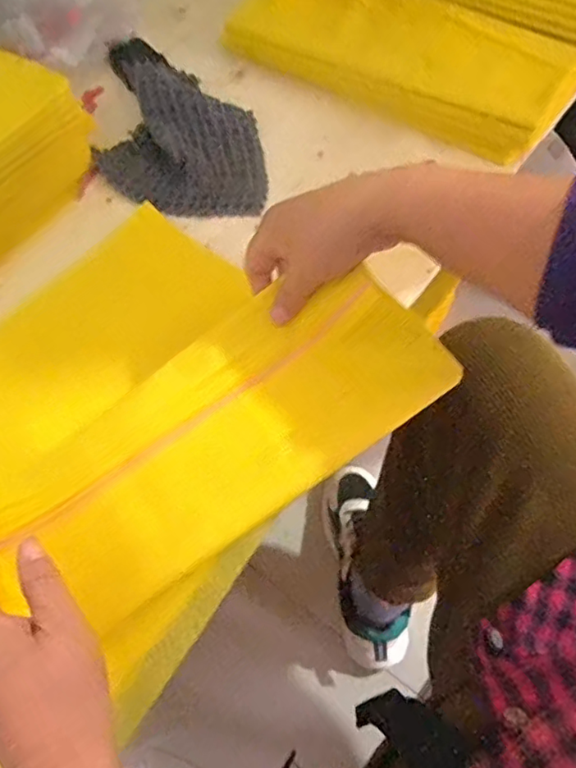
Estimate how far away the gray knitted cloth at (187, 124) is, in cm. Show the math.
Endpoints: (109, 64), (266, 169)
True span ~ 19.8 cm
Span in the image = sqrt((266 - 109)**2 + (169 - 64)**2) = 189 px
Focal length ~ 560 px
Distance from the camera = focal length * true span / span in the image = 560 * 19.8 / 189 = 58.7 cm
